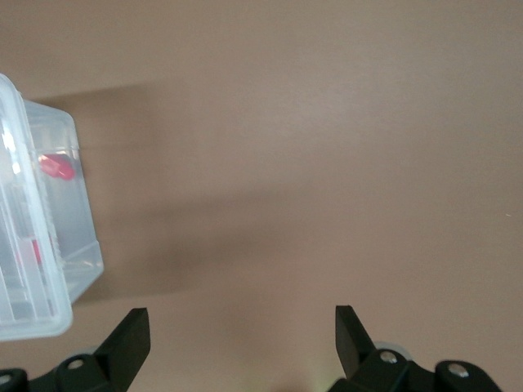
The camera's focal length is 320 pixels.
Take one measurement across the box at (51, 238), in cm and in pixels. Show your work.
Physical span ≈ 38.1 cm
Endpoints: (51, 108), (51, 335)
Apparent span = 335 − 108 = 227 px
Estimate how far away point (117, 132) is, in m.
0.604
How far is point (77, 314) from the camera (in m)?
0.673
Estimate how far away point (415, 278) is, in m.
0.624
